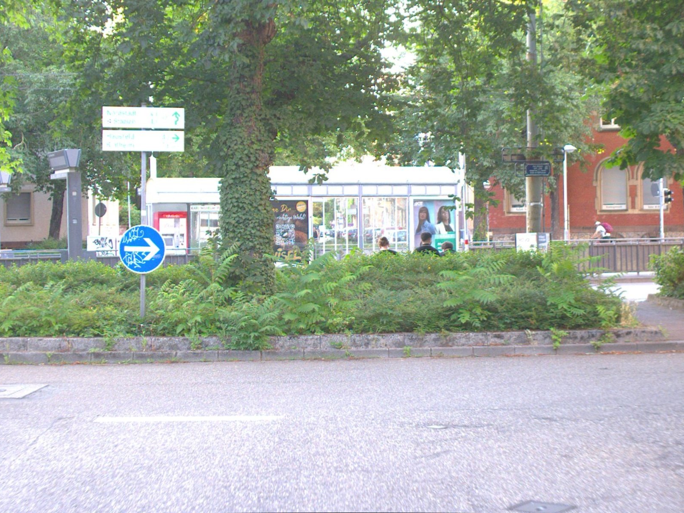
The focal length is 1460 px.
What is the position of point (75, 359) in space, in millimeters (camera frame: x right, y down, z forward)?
(-3188, 1222, 17562)

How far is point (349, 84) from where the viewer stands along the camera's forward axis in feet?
70.0

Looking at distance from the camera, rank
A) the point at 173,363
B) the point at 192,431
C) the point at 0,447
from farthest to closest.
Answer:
the point at 173,363 > the point at 192,431 > the point at 0,447

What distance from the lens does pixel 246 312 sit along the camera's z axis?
18814 millimetres

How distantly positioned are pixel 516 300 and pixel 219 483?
33.3ft

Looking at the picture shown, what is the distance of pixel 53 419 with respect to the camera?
11.7 m

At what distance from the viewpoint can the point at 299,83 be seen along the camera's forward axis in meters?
20.6

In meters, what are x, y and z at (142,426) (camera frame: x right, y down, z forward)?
(-1.51, 1.28, 11.10)

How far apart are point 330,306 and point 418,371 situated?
2.44 m

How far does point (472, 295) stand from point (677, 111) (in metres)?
4.05

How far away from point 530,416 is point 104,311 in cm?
806

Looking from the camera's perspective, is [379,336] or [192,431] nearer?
[192,431]

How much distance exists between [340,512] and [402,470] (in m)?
1.37

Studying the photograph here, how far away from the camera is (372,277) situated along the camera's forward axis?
2119 centimetres

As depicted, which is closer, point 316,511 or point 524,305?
point 316,511

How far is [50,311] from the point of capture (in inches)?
717

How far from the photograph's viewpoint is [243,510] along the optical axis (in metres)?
7.84

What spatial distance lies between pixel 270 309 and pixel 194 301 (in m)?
1.00

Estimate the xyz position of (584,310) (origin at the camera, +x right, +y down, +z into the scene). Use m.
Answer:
(2.98, 0.65, 17.97)

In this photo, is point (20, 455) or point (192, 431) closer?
point (20, 455)

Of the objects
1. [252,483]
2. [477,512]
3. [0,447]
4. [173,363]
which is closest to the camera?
[477,512]

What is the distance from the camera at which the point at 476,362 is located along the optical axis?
16.6m

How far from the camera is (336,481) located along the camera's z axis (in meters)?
8.72
